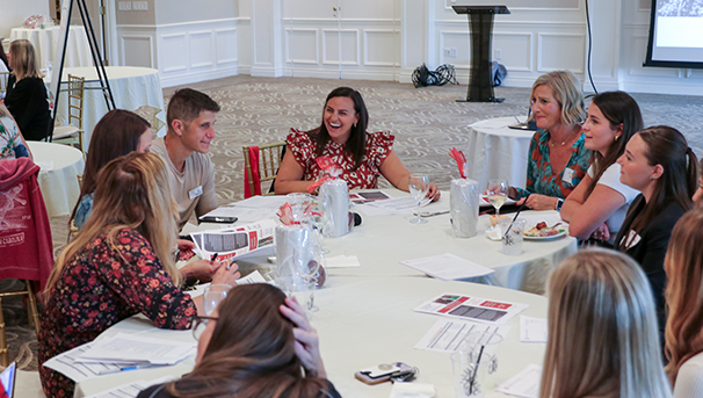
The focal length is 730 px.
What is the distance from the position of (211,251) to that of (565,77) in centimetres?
224

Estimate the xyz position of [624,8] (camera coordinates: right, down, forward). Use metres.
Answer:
(4.00, -2.78, 10.73)

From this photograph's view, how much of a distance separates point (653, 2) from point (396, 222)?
8.62 m

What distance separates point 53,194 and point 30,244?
2.27ft

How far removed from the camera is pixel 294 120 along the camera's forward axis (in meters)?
9.48

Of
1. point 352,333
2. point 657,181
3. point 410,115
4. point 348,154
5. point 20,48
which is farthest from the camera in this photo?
point 410,115

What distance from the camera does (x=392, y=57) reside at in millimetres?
12914

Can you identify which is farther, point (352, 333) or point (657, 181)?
point (657, 181)

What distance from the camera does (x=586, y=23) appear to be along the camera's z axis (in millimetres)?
10969

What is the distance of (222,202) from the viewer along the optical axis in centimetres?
592

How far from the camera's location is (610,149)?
3254mm

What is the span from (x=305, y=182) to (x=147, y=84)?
4.51 m

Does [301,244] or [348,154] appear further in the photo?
[348,154]

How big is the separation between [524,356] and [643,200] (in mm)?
1101

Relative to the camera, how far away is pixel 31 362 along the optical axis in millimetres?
3307

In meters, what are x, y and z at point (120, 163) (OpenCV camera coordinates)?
(-0.66, -0.10, 2.11)

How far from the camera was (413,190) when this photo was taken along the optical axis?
311cm

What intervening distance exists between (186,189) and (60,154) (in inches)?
49.7

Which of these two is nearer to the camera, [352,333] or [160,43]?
[352,333]

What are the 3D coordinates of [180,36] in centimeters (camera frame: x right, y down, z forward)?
(-297, -282, 1273)

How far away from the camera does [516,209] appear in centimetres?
338

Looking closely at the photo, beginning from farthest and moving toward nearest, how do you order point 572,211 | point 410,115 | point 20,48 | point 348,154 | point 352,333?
1. point 410,115
2. point 20,48
3. point 348,154
4. point 572,211
5. point 352,333

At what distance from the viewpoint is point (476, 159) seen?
5516 mm
